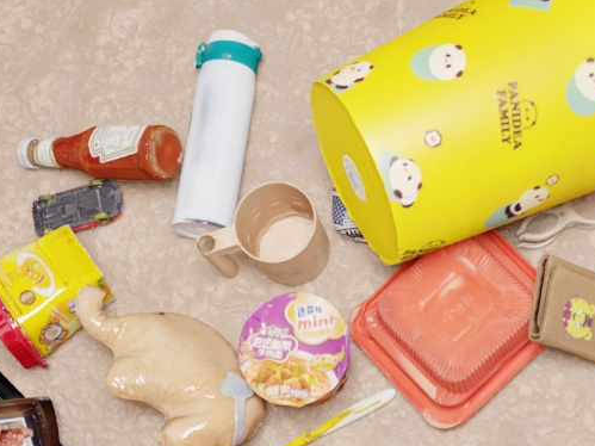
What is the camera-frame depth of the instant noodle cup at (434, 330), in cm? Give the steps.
Edge pixels: (391, 383), (526, 260)
True span across the view ≈ 18.1 cm
Span in pixels = sqrt((526 - 391)^2 + (383 - 260)^2) = 183 px
Focal length ≈ 1090 px
Depth = focal length * true span / span in pixels = 1090 * 18.1 / 183 = 107.8 cm
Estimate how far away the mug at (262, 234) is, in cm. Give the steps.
Edge pixels: (196, 241), (329, 241)
True span across the view ≈ 13.6 cm
Span in pixels = 329 - 196 = 133 px
Depth = focal length * true span / span in pixels = 1090 * 13.6 / 133 = 111.5 cm
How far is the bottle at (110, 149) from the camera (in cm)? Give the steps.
Edge pixels: (17, 152), (182, 152)
True span across the view ≈ 17.8 cm
Span in pixels = 182 - 17 = 165 px
Depth = focal length * true span / span in pixels = 1090 * 17.8 / 165 = 117.6 cm
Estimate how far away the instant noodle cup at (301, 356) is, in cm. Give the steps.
Edge pixels: (299, 291), (299, 407)
True span across the view ≈ 11.7 cm
Span in pixels = 407 - 291 = 116 px
Depth = focal length * true span / span in pixels = 1090 * 11.7 / 116 = 109.9 cm
